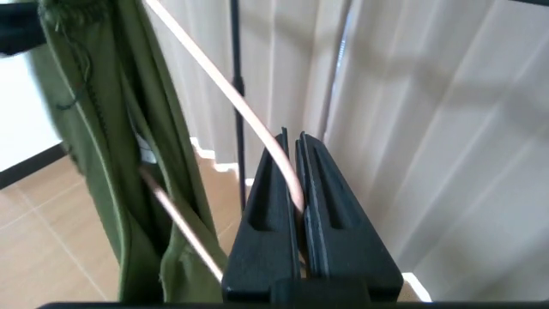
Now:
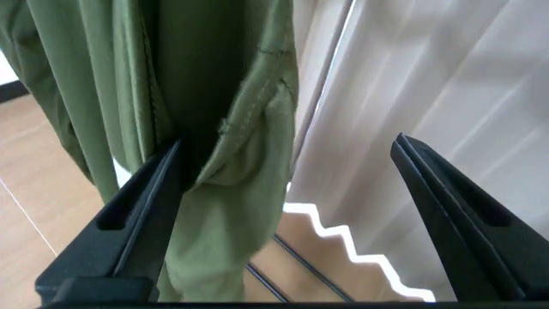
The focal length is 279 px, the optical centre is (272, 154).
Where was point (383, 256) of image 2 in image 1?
[411, 274]
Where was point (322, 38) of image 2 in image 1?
[318, 82]
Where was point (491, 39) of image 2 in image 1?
[465, 71]
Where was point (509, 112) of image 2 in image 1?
[497, 129]
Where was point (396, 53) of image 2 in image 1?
[385, 89]
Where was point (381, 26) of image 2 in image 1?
[367, 69]
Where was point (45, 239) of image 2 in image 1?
[95, 285]
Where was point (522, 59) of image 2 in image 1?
[496, 85]
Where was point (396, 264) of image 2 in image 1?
[424, 281]
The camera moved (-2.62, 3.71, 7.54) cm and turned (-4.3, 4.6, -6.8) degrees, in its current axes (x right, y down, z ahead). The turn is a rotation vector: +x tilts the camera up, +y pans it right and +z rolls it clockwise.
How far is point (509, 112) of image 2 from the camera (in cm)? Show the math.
Match in image 1: (497, 129)
Lens distortion: small
Without the rotation = (497, 129) rotated by (4.3, -4.6, 6.8) degrees = (466, 134)
Shift in x = 466 − 509 = -43 px
Pixels from centre = 466 − 272 = 194 px
Depth = (focal length × move right − pixels from centre × move ahead) / shift = (279 × (-2.62) − 194 × 7.54) / (-43) = (-730.98 − 1462.76) / (-43) = -2193.74 / (-43) = 51.0 cm
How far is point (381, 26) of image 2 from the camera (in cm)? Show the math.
Match in image 1: (367, 69)
Lens distortion: small
Without the rotation = (367, 69) rotated by (4.3, -4.6, 6.8) degrees = (355, 59)
Shift in y = 59 − 26 = 33 px
Pixels from centre = 59 − 154 = -95 px
Depth = (focal length × move down − pixels from centre × move ahead) / shift = (279 × 3.71 − (-95) × 7.54) / 33 = (1035.09 − (-716.3)) / 33 = 1751.39 / 33 = 53.1 cm
